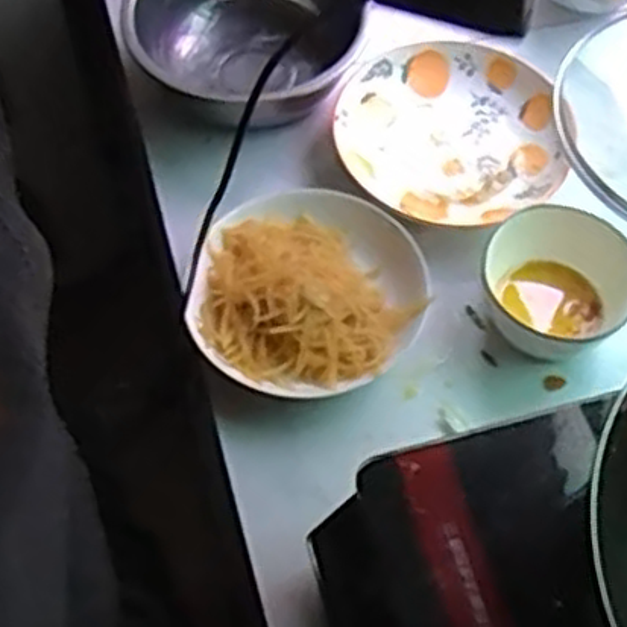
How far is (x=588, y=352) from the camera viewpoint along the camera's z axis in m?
0.713

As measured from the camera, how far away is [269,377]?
693 mm

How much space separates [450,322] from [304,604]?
0.784ft

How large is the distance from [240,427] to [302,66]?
1.173ft

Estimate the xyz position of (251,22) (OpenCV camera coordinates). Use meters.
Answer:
(-0.057, -0.266, 0.861)

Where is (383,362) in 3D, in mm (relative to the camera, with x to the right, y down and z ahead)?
(51, 35, 690)

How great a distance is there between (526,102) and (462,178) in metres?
0.094

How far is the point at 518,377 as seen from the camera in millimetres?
716

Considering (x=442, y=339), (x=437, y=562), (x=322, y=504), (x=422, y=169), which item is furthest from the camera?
(x=422, y=169)

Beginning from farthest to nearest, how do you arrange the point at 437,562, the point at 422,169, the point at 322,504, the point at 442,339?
the point at 422,169 → the point at 442,339 → the point at 322,504 → the point at 437,562

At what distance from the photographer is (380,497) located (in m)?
0.571

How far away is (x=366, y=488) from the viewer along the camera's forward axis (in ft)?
1.886

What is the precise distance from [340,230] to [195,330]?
0.145m

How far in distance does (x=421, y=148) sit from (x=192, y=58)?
22.4cm

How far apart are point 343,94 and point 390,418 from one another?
0.290 metres

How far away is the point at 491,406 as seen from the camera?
70.6cm

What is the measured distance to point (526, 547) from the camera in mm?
541

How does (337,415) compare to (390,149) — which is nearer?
(337,415)

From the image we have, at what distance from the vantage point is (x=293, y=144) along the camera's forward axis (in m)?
0.814

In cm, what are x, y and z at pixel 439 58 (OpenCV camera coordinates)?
(11.3, -22.8, 84.0)

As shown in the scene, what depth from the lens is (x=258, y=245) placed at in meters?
0.734

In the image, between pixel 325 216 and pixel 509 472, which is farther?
pixel 325 216

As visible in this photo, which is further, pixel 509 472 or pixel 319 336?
pixel 319 336
